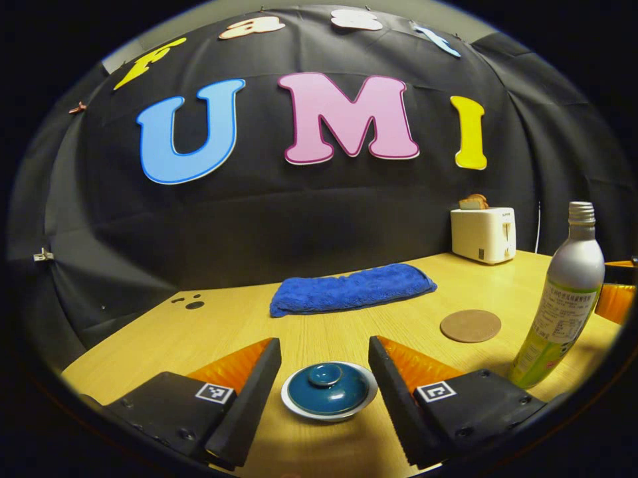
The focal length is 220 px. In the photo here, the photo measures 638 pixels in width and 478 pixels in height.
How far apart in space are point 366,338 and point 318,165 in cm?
46.3

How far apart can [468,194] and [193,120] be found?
916 mm

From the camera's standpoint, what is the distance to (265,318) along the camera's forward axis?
1.284ft

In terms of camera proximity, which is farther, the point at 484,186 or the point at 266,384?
the point at 484,186

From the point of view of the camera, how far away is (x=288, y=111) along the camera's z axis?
473mm

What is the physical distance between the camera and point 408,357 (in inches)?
4.07

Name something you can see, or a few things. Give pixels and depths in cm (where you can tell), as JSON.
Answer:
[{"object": "round brown coaster", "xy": [470, 326], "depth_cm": 22.7}, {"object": "table", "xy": [217, 332], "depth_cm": 33.4}, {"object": "silver water bottle", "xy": [563, 299]}, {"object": "white toaster", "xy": [484, 234], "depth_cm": 48.7}, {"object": "folded blue towel", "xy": [352, 289], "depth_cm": 42.9}]

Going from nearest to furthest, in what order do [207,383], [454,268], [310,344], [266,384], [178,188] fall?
[207,383]
[266,384]
[310,344]
[178,188]
[454,268]

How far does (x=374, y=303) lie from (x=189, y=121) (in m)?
0.681

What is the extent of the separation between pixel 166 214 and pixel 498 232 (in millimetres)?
930

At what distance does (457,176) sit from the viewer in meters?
0.600

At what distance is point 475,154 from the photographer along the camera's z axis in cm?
57.4

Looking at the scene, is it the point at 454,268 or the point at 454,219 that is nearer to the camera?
the point at 454,268

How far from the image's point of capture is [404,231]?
626 mm

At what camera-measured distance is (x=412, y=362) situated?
0.096 m

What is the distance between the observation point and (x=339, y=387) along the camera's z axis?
0.402 ft

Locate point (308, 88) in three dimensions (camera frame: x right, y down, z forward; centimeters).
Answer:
(-3.5, -47.6, 45.7)

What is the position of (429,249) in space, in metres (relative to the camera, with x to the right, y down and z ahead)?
(0.374, 0.038, 0.662)
